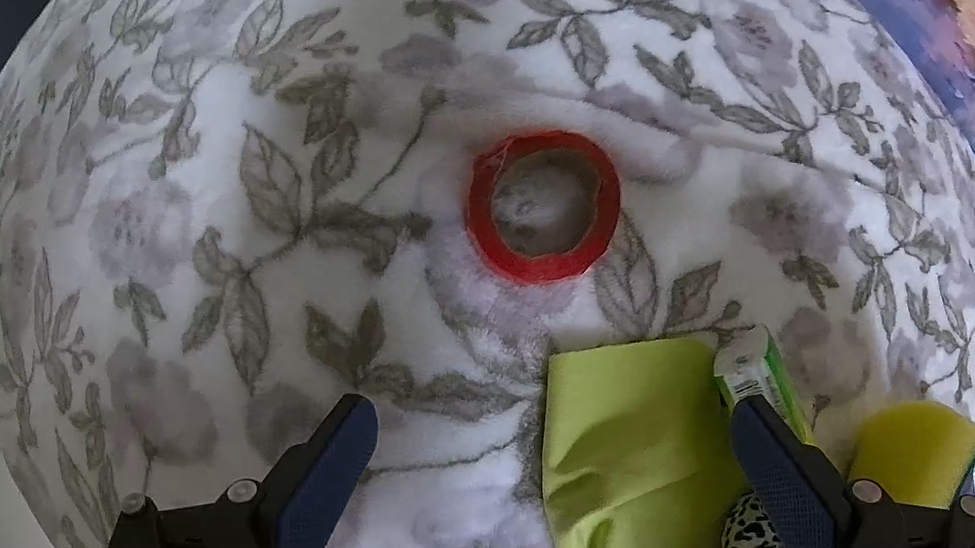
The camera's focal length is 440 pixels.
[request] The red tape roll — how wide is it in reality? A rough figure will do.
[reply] 54 mm
